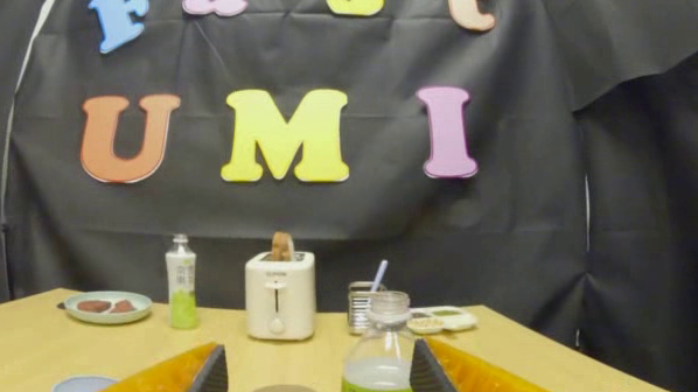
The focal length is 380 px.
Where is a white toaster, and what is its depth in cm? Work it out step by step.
Location: (279, 279)
Edges: (245, 296), (314, 296)
Size in the image = 314 - 245 = 69 px
Actual size ≈ 12.5 cm
Depth = focal length * actual size / size in the image = 380 * 12.5 / 69 = 68.8 cm
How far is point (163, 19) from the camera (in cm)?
103.2
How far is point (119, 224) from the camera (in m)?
0.946
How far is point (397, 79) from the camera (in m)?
1.001
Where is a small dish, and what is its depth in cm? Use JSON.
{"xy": [112, 296], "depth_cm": 78.6}
